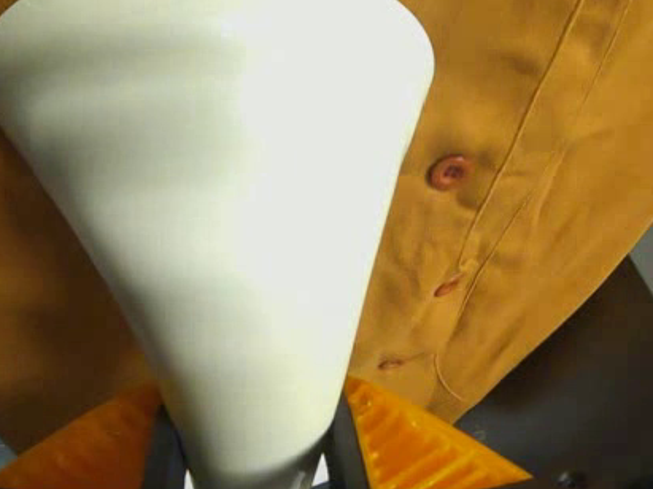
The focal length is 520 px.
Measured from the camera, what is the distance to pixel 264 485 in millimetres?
118

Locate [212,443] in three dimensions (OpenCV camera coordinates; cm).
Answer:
(-2.5, 5.5, 11.3)

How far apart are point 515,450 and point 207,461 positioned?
0.360 meters

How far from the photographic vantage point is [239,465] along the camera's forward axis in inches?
4.52

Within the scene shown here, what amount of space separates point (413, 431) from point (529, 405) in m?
0.313

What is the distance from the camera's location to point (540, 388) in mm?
367

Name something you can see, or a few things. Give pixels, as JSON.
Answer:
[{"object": "white steamer", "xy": [215, 170]}]

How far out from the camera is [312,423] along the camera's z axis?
0.119m

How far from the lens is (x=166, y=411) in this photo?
0.121m

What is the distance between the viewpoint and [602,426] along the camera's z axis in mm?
318

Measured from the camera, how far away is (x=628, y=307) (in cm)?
29.4

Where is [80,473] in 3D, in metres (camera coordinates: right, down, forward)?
(-0.048, 0.058, 0.090)

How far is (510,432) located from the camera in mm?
393
